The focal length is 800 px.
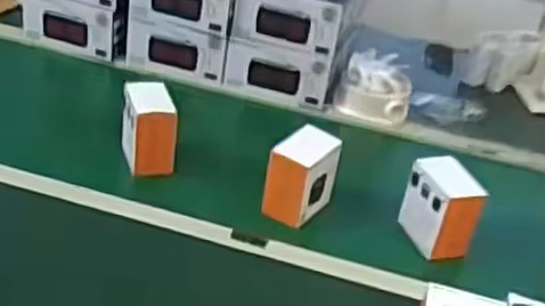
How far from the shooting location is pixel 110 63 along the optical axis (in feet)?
4.725

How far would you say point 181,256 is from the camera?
1.136 metres

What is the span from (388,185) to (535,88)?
375 millimetres

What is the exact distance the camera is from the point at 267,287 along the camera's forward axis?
3.945 ft

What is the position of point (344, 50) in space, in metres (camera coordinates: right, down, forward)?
(0.129, -0.183, 1.446)

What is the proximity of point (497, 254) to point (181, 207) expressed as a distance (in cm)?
54.0

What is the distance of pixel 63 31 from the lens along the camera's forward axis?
56.73 inches

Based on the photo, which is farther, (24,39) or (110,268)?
(24,39)

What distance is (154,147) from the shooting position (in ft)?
3.825

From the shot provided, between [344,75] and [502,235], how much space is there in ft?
1.247

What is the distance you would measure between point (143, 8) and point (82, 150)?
1.118 ft

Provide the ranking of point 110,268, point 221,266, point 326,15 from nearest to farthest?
1. point 110,268
2. point 221,266
3. point 326,15

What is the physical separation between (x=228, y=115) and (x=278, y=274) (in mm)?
305

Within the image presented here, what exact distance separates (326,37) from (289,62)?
82 mm

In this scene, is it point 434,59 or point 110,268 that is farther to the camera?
point 434,59

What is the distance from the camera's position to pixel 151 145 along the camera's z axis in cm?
116.2

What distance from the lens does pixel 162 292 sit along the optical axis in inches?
43.62

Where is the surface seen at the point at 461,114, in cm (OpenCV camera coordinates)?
(34.4, -6.9, 148.0)

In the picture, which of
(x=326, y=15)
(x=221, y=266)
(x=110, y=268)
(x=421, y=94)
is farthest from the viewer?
(x=421, y=94)

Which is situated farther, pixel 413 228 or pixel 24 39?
pixel 24 39

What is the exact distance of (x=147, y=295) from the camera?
42.95 inches

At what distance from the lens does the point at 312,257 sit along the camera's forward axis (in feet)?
3.633

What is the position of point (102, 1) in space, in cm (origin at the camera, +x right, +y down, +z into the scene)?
(-30.0, -26.6, 139.6)
